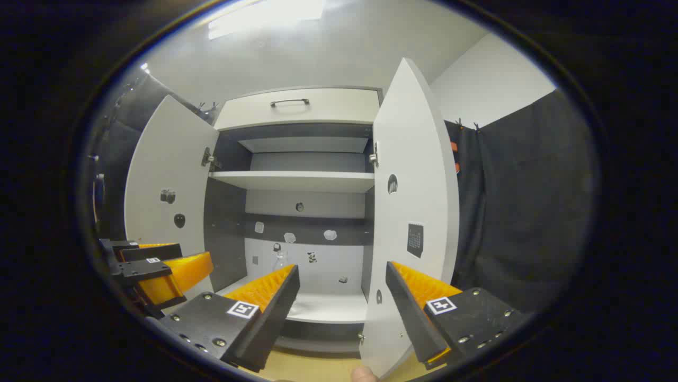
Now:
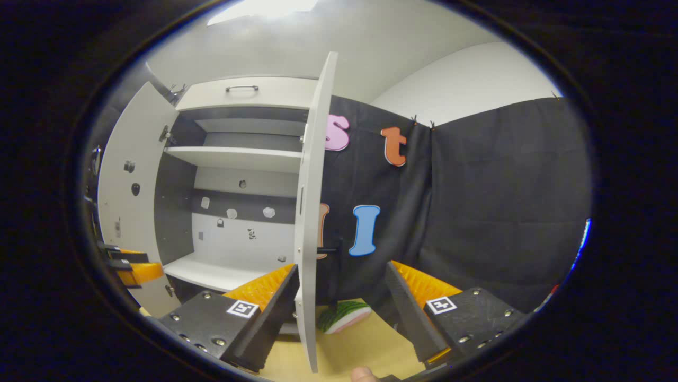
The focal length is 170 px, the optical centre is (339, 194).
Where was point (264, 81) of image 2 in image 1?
[314, 93]
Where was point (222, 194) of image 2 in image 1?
[277, 218]
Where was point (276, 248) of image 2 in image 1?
[340, 270]
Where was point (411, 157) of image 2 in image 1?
[464, 164]
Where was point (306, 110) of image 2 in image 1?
[368, 125]
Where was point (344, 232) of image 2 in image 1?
hidden
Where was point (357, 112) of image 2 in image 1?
hidden
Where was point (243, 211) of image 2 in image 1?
[301, 235]
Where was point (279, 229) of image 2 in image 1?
[343, 251]
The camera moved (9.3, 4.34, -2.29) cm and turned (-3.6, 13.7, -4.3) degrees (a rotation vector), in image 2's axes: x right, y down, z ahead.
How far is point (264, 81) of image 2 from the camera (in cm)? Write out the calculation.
In image 1: (314, 93)
Lens distortion: too large to triangulate
Depth by eye ~ 38.6 cm
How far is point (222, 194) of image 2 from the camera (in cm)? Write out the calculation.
In image 1: (277, 218)
Lens distortion: too large to triangulate
Depth by eye ~ 59.0 cm
